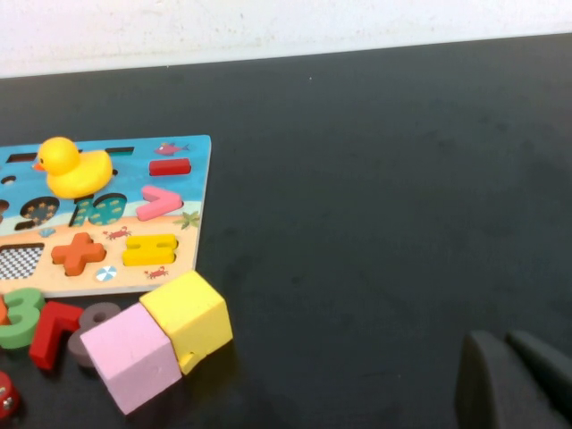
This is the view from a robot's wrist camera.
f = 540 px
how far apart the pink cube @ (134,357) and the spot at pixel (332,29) Around 0.422 meters, point to point.
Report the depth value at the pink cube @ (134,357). Roughly 0.272 meters from the viewpoint.
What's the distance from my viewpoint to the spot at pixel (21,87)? 0.559 meters from the camera.
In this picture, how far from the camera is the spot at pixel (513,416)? I'd say 0.077 meters.
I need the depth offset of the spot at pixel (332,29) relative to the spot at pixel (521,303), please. It's 0.231 meters farther away.
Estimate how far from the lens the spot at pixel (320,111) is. Looks like 0.497 meters.
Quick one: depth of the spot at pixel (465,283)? That's 0.350 meters.
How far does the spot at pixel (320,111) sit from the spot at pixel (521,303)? Around 0.246 meters, point to point.
